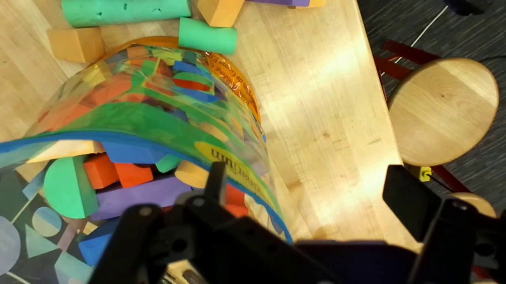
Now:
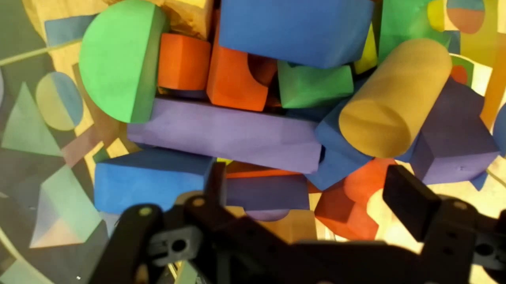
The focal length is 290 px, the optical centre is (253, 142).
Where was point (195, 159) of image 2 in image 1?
hidden
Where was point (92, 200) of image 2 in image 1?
[85, 262]
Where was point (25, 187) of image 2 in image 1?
[47, 270]
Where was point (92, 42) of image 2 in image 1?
[49, 186]
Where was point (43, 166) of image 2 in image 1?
[51, 257]
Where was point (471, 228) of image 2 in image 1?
on the gripper
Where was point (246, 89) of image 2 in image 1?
[138, 173]
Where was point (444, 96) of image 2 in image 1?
hidden
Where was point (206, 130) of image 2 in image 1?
[130, 200]
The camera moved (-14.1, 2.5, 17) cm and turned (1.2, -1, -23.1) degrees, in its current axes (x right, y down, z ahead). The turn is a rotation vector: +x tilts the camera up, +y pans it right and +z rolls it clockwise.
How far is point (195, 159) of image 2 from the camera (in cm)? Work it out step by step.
In image 1: hidden, so can't triangulate
Depth ~ 22.4 cm
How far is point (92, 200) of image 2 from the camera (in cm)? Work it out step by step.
In image 1: (85, 262)
Lens distortion: small
Without the rotation = (85, 262) rotated by (-1.2, 1, 23.1) degrees = (56, 193)
Disparity in x = 56 - 92 = -36 px
Pixels from centre = 56 - 253 = -197 px
Depth = (focal length * move right - pixels from centre * move ahead) / disparity = (290 * (-14.1) - (-197) * 17) / (-36) = (-4089 - (-3349)) / (-36) = -740 / (-36) = 20.6 cm
